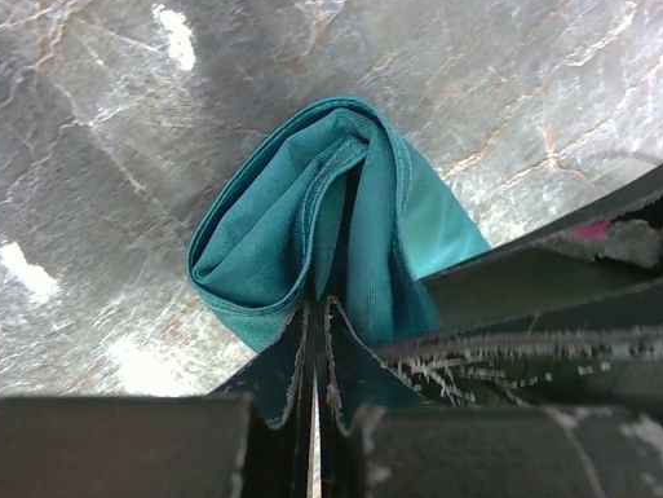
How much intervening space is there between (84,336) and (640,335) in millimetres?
136

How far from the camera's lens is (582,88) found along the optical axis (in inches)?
8.30

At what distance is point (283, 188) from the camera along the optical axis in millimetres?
142

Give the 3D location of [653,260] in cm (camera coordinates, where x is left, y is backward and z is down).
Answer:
(-7.0, -11.0, 0.3)

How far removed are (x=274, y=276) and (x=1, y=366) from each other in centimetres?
7.9

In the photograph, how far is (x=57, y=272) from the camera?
131 mm

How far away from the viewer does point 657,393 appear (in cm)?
7.9

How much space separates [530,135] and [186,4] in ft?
0.48

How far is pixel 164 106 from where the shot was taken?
0.12m

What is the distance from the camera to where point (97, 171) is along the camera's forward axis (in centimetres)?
12.4

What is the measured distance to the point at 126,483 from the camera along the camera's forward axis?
3.0 cm

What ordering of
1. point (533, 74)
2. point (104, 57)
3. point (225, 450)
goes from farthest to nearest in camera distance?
point (533, 74)
point (104, 57)
point (225, 450)

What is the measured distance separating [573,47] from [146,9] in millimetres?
161

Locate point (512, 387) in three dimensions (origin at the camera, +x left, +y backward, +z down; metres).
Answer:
(-0.033, -0.094, 0.026)

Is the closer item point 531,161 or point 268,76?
point 268,76

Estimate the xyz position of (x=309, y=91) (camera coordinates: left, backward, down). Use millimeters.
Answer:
(6, -145, -45)

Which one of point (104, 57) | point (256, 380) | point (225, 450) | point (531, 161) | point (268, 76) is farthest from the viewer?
point (531, 161)

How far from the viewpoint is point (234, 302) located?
13.3cm

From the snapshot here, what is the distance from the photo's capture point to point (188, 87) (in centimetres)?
12.6

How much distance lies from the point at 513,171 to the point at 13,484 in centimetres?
21.2

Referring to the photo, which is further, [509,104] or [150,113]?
[509,104]

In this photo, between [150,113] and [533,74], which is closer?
[150,113]

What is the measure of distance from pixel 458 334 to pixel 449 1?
0.11 m
